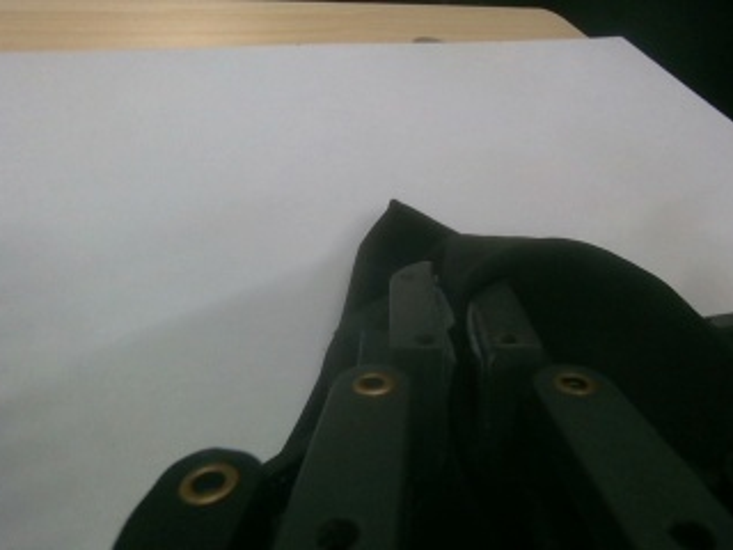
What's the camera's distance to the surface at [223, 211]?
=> 232 mm from the camera.
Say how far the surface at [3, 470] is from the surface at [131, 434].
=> About 34 mm.
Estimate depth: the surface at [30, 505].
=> Depth: 147 mm.
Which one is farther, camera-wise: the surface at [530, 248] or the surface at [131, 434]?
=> The more distant is the surface at [131, 434].
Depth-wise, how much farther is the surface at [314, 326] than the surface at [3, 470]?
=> The gap is 56 mm.
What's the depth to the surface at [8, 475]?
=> I'd estimate 150 mm.
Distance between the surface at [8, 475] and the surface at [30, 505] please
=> They're about 12 mm apart.
